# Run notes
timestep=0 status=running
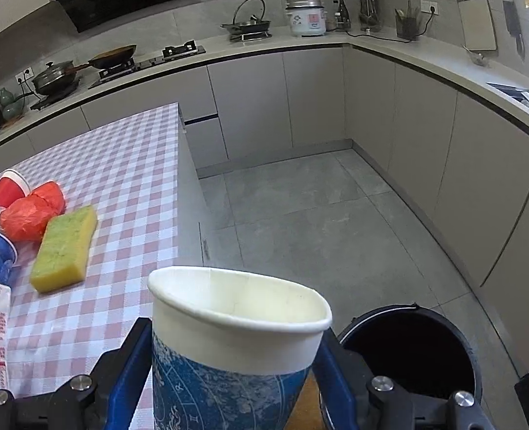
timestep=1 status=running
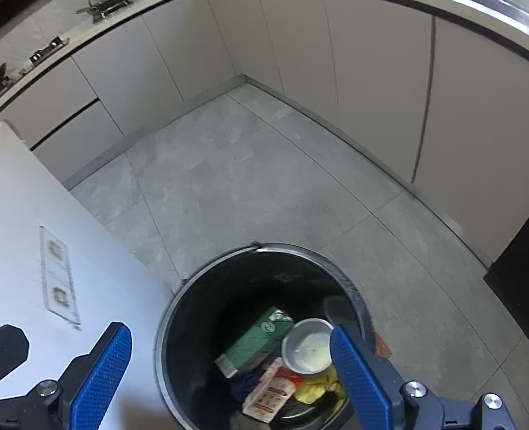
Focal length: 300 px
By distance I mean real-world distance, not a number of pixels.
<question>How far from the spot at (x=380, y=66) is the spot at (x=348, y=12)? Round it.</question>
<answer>0.2 meters</answer>
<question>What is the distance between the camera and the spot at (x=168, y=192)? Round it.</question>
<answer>1.4 meters</answer>
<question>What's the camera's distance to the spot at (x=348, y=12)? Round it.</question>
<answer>0.8 meters</answer>
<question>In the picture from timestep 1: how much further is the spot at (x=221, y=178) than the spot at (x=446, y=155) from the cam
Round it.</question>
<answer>0.6 meters</answer>
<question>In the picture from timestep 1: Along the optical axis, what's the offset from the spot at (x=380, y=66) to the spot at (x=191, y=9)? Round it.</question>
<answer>0.5 meters</answer>
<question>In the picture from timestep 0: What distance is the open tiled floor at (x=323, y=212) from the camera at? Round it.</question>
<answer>1.6 meters</answer>
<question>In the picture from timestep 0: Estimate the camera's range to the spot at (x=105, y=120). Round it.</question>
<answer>1.5 meters</answer>
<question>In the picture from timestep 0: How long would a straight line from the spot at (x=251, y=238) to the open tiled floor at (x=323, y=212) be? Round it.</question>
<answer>0.4 meters</answer>
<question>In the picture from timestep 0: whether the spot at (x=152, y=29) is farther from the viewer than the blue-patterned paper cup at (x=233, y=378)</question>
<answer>yes</answer>
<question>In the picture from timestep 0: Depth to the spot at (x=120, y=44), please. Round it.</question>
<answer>1.7 meters</answer>
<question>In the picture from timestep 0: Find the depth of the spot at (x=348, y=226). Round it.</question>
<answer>1.5 meters</answer>
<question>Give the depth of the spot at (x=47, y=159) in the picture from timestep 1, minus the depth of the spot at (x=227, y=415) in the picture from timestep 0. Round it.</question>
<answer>1.4 meters</answer>
